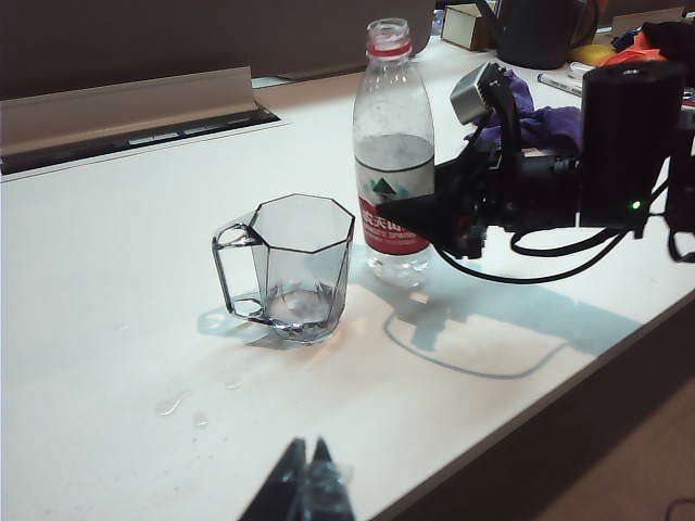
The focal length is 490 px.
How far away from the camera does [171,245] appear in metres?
0.503

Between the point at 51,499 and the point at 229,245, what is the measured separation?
192mm

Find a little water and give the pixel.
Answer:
(299, 313)

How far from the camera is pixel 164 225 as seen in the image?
20.88 inches

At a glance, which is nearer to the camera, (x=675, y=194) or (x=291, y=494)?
(x=291, y=494)

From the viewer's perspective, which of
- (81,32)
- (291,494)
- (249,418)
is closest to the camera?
(291,494)

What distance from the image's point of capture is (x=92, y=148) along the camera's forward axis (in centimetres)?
65.8

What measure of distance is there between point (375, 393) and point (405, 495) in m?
0.079

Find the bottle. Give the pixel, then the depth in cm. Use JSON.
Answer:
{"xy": [393, 163], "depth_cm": 37.9}

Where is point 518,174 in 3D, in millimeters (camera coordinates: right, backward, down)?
(118, -361, -64)

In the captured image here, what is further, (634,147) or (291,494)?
(634,147)

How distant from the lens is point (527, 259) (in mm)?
524

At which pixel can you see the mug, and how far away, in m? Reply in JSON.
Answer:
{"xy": [299, 262], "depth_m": 0.348}

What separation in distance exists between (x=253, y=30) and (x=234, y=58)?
0.052m

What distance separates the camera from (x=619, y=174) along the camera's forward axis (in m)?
0.332

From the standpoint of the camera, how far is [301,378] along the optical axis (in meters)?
0.384

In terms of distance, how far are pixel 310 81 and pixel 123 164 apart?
40.8 cm

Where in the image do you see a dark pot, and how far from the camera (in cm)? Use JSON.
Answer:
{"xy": [538, 26], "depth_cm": 100.5}

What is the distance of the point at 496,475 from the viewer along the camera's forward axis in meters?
1.052

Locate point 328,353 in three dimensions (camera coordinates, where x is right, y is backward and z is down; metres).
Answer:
(-0.023, -0.405, 0.075)

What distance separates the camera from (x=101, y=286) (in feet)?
1.481
